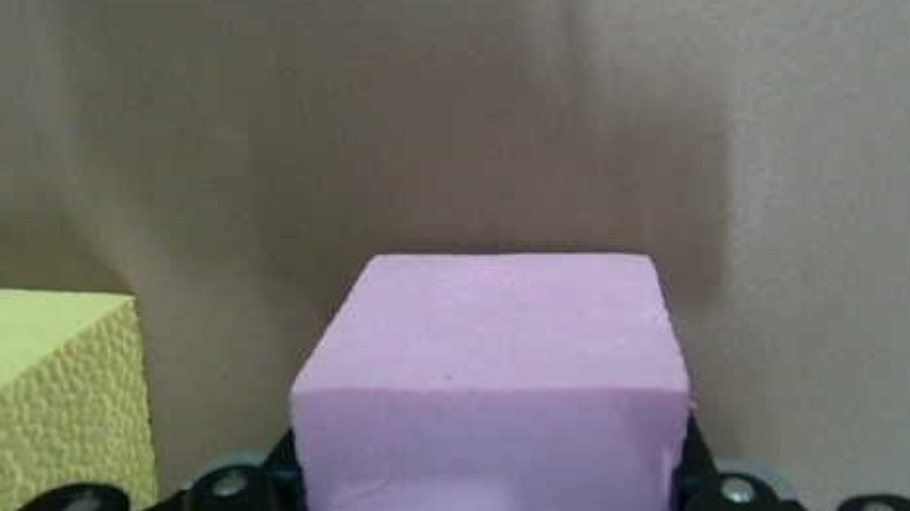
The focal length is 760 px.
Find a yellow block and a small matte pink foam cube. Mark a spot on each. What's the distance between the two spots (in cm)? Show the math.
Yellow block: pixel (30, 374), depth ≈ 14.9 cm
Small matte pink foam cube: pixel (492, 404), depth ≈ 11.7 cm
Difference across the image ≈ 9.4 cm
Depth difference = 14.9 - 11.7 = 3.2 cm
Total distance = sqrt(difference across the image^2 + depth difference^2) = sqrt(9.4^2 + 3.2^2) = 9.9 cm
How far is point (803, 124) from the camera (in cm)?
16.7
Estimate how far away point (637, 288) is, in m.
0.15
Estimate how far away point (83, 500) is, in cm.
10.8
